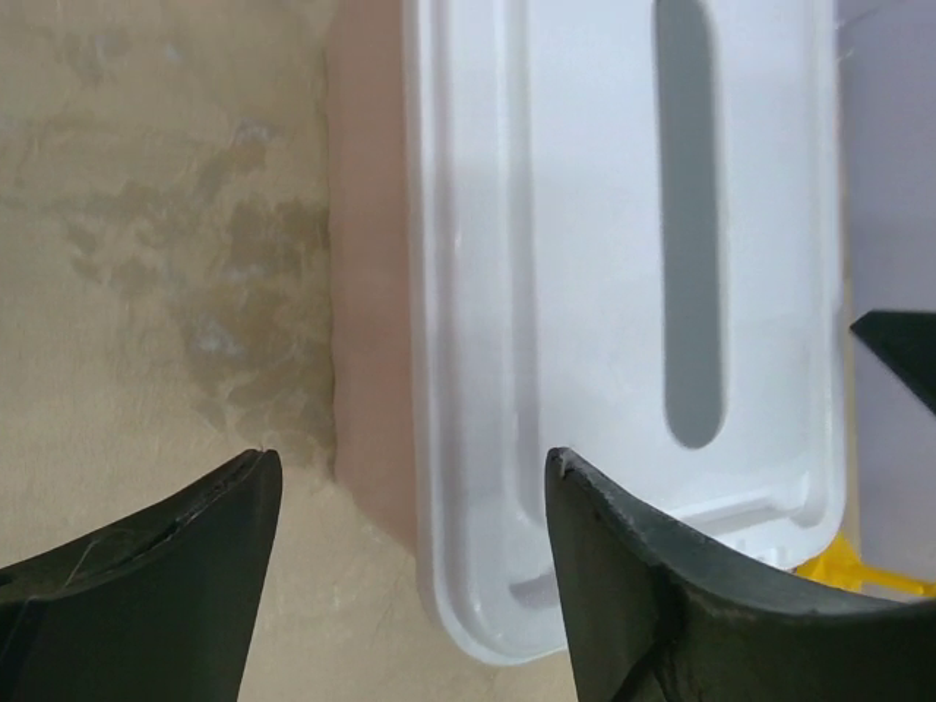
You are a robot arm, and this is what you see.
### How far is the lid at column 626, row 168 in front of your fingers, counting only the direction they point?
10.6 centimetres

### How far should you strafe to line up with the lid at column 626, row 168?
6.9 centimetres right

